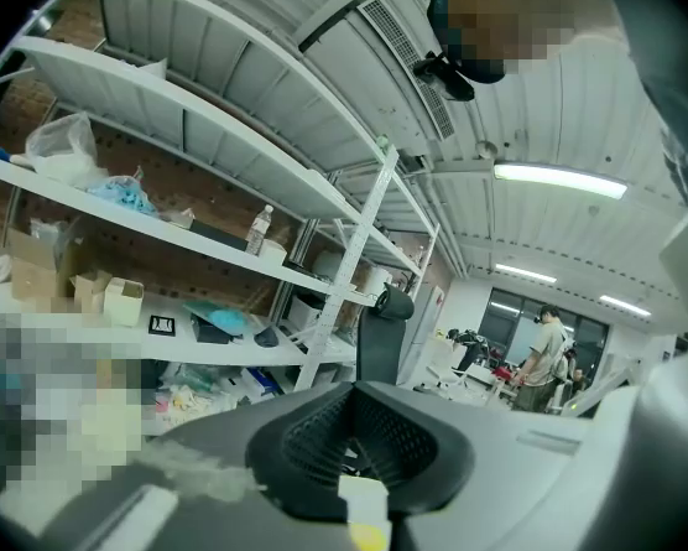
Q: Would you say the point at [342, 323] lies more than 3 feet from where the camera is? Yes or no?
A: Yes
Q: Please give distance of the point at [395, 191] from the point at [447, 367].
A: 7.4 feet
Q: Can you see whether the point at [430, 268] or the point at [462, 130] is farther from the camera?
A: The point at [430, 268]
Q: How far back from the lens is the point at [447, 367]?
A: 7.0 feet
Q: how far is the point at [462, 130] from the point at [498, 159] in real life
A: 1.6 feet
Q: which one closer to camera, the point at [498, 159] or the point at [520, 279]?
A: The point at [498, 159]
Q: What depth would a depth sensor at the camera report for the point at [395, 191]?
A: 4.1 feet
Q: How long would a straight line from the point at [342, 323] to the point at [520, 279] be?
A: 15.5 feet
